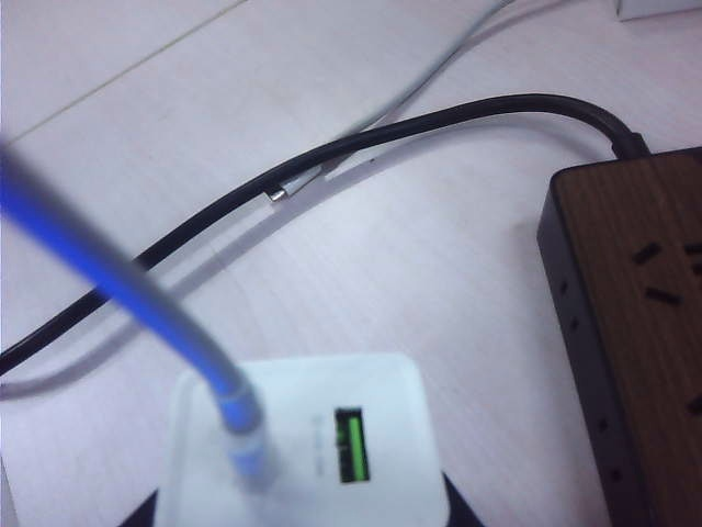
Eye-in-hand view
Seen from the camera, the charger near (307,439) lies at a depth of 3.2 in.
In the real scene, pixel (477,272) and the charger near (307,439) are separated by 4.7 in, point to point.
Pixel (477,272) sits 7.3 in from the camera.
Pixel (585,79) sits 8.7 in from the camera.
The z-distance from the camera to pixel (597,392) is 5.5 in.
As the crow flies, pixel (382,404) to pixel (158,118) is 9.4 in.
